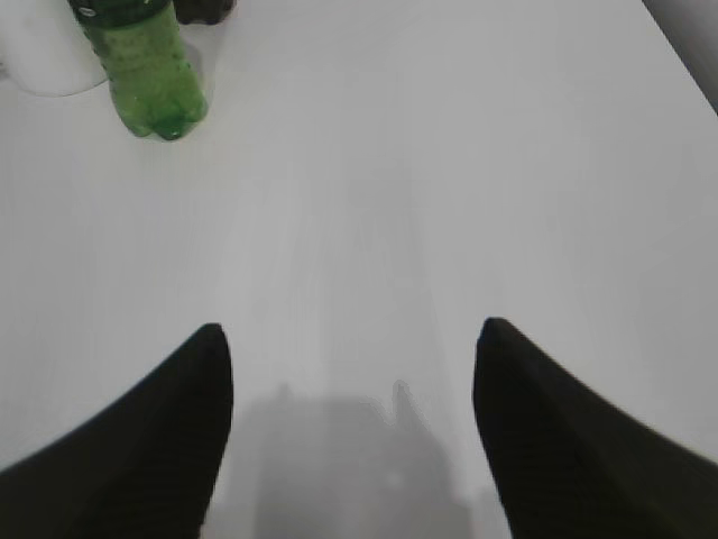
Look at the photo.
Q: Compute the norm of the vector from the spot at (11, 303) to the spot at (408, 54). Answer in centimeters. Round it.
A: about 33 cm
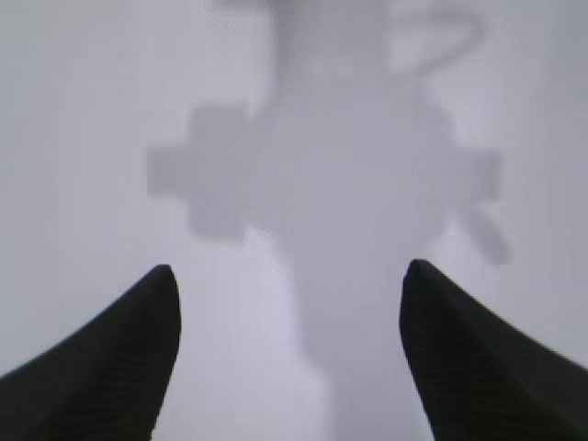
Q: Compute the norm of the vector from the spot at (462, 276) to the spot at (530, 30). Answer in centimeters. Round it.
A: about 8 cm
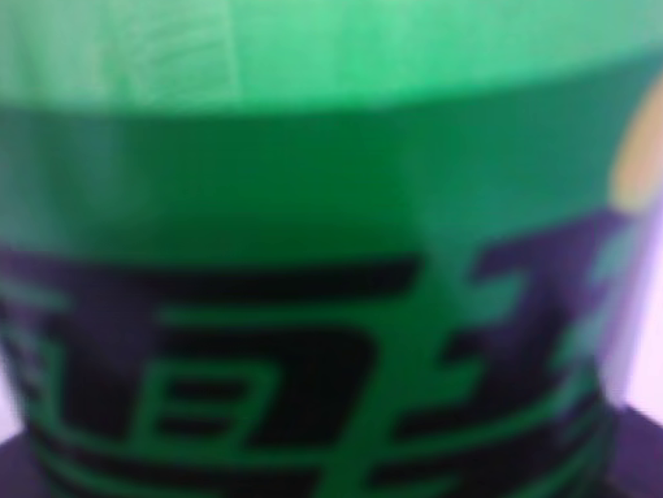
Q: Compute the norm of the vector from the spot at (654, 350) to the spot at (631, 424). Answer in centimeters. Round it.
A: about 23 cm
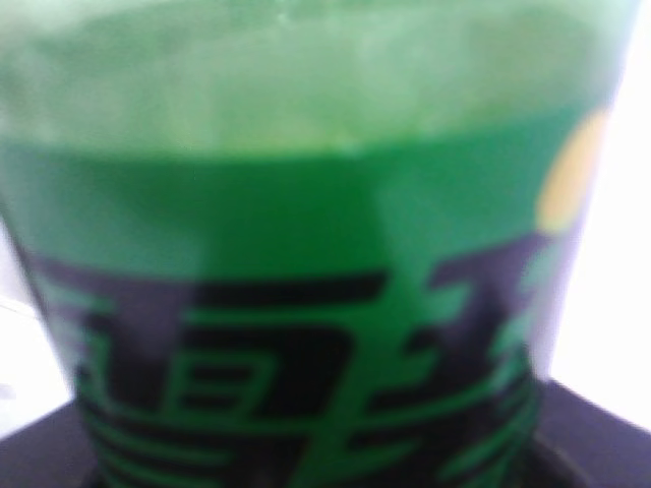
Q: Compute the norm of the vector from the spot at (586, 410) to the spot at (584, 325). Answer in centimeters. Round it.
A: about 17 cm
